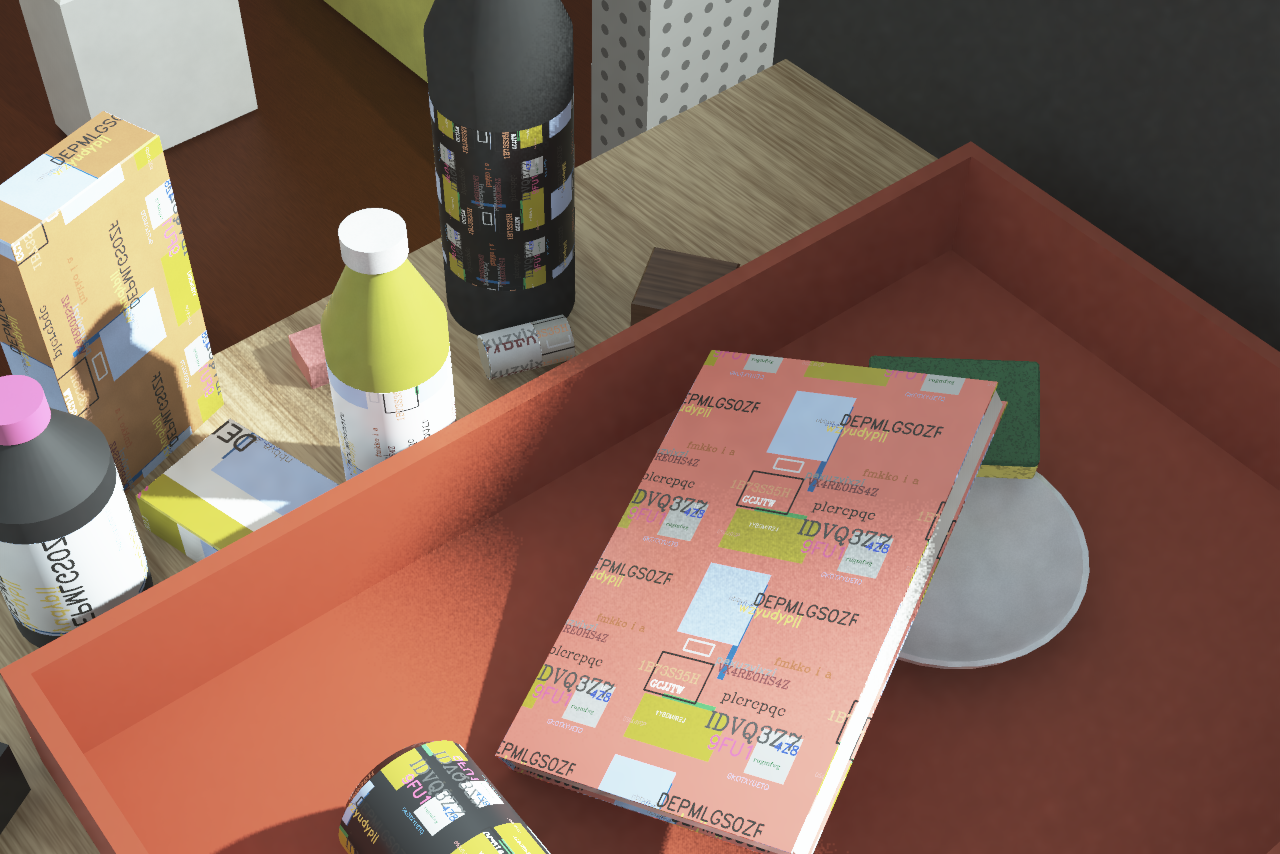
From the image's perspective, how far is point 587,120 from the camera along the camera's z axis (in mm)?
2376

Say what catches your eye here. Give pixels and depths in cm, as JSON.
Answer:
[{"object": "bottle", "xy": [384, 345], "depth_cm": 74.6}, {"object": "book", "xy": [757, 596], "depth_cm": 72.9}]

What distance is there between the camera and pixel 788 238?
1.011 meters

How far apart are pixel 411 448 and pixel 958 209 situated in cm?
38.2

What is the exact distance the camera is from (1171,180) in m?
0.926

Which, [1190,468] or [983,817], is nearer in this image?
[983,817]

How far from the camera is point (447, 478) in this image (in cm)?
80.7

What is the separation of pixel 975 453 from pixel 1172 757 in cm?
17.7

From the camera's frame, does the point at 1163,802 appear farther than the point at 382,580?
No

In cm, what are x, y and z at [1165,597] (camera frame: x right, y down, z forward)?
(26.6, 8.6, 82.8)

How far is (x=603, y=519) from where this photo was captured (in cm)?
85.4

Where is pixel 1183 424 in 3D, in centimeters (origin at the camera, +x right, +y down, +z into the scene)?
(30.2, -0.1, 90.9)

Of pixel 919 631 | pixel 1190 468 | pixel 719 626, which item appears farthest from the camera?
pixel 1190 468

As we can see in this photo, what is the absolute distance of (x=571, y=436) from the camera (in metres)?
0.856

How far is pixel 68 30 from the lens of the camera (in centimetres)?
208.8

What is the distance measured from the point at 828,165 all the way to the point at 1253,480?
13.30 inches

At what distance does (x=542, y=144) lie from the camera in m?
0.848

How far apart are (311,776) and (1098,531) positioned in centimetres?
41.8
